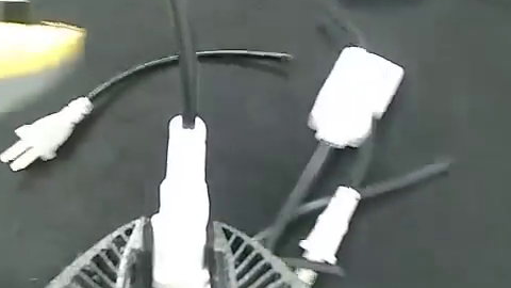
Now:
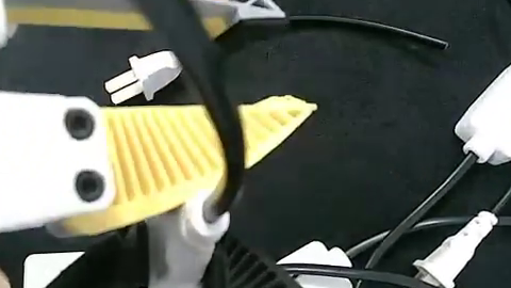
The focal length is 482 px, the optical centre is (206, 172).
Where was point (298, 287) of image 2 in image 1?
on the gripper
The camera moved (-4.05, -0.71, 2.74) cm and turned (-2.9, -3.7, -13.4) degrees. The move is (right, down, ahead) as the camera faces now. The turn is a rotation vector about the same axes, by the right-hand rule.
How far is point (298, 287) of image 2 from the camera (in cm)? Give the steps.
Match in image 1: it moves with the camera, so can't triangulate
Depth ≈ 10.4 cm
